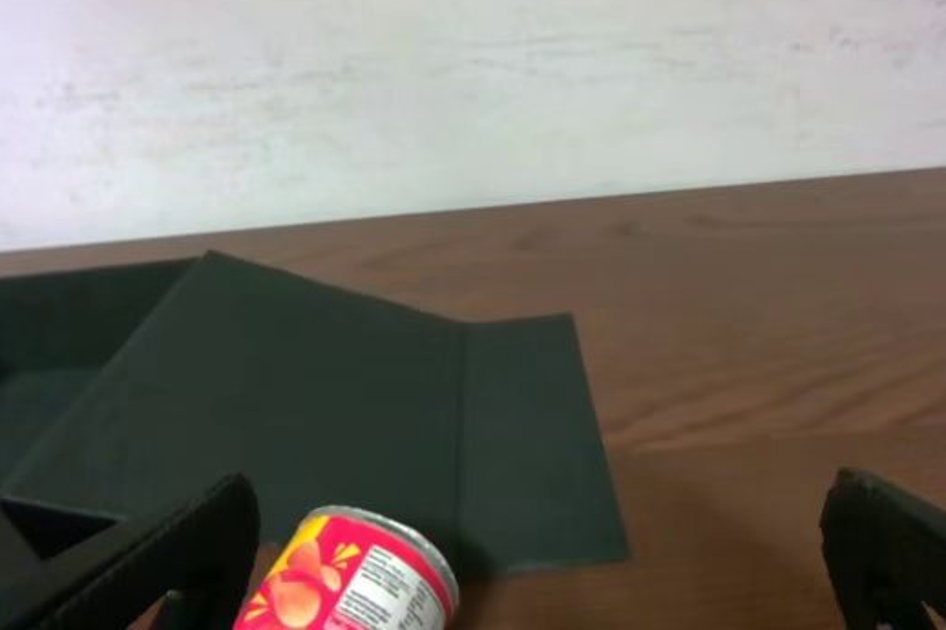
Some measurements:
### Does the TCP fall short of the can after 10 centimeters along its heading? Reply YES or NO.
NO

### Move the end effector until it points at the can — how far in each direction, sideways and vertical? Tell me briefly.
Adjust 5.6 centimeters to the left and 9.1 centimeters down.

